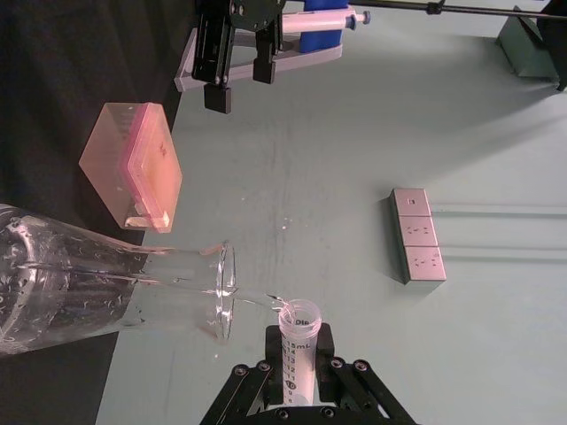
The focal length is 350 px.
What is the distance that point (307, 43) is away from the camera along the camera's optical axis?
55.6cm

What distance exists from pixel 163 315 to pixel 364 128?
1.019 metres

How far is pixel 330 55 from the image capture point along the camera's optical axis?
57.5 centimetres

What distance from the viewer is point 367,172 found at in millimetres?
980

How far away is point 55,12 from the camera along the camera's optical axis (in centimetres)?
25.9

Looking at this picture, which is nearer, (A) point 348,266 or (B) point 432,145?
(A) point 348,266

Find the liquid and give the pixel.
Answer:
(257,300)

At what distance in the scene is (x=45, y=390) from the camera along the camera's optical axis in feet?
0.876

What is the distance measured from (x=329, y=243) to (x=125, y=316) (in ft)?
2.420

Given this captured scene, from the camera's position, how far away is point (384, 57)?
1.251 meters

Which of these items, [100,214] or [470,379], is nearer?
[100,214]

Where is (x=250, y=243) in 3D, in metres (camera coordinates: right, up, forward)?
(-0.078, -0.075, 0.849)

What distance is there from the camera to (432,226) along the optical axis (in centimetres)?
86.1

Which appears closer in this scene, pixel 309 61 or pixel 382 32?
pixel 309 61

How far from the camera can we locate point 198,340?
729mm

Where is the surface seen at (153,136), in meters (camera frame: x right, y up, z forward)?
(-0.120, 0.071, 0.325)

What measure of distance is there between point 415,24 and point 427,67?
27.1 cm

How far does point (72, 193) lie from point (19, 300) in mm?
179
